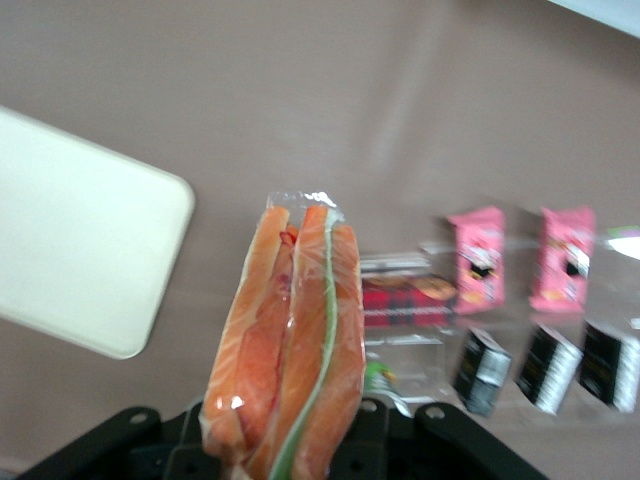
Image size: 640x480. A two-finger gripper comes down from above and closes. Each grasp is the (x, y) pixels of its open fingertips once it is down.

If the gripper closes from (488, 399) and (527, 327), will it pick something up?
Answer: No

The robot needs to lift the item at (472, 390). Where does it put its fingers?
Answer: [[440, 353], [510, 379]]

